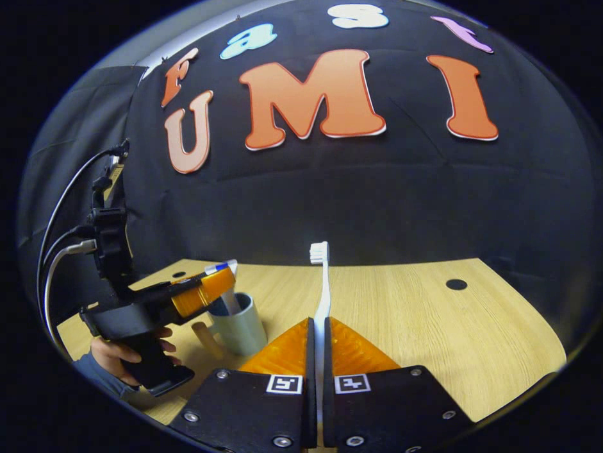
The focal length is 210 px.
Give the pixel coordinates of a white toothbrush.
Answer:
(325, 298)

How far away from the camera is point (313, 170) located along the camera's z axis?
485 mm

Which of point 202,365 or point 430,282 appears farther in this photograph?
point 430,282

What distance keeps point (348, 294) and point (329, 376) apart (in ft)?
1.244

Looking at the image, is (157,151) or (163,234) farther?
(163,234)

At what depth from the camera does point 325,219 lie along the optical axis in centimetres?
52.4

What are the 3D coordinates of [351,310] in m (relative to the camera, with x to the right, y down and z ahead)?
(0.096, 0.186, 0.365)

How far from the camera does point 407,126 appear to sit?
366mm

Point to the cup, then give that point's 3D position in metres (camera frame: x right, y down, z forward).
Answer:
(243, 327), at (-0.084, 0.159, 0.250)

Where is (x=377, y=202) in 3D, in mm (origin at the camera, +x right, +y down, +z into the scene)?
(180, -66, 463)

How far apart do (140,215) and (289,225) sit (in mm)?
850

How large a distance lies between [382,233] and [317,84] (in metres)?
0.463

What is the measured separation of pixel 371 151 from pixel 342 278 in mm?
356

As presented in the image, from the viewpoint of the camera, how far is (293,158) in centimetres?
49.1

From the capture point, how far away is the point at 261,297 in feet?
1.482

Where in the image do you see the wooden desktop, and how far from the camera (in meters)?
(416, 315), 0.302 meters

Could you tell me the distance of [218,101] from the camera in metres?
0.501

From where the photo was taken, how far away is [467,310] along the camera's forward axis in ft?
0.855

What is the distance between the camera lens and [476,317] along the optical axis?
233 millimetres

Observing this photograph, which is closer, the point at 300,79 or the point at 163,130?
the point at 300,79
